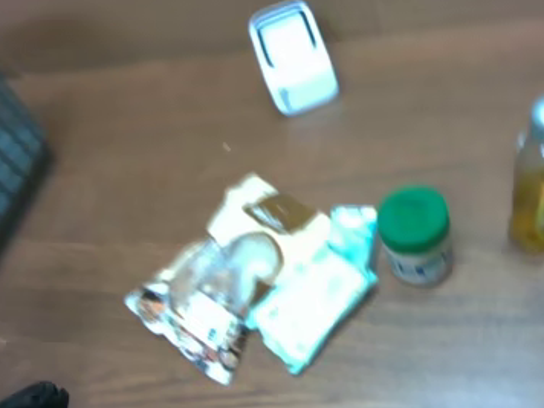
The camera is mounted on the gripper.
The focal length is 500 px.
The scanner seen at (292, 55) is at a depth of 669 millimeters.
The distance separating the bag seen at (226, 286) and the scanner seen at (292, 55) is roughly 324 millimeters.
Comparing the surface at (190, 113) and the bag seen at (226, 286), the smaller distance from the camera belongs to the bag seen at (226, 286).
Of the surface at (534, 390) and the surface at (332, 249), the shallower in depth is the surface at (534, 390).
